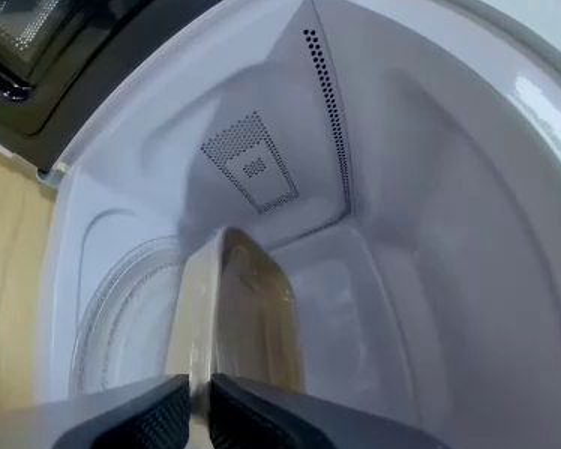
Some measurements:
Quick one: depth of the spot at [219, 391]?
approx. 0.082 meters

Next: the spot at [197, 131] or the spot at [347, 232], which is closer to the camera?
the spot at [197, 131]

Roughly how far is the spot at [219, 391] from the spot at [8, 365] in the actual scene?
approx. 0.127 meters

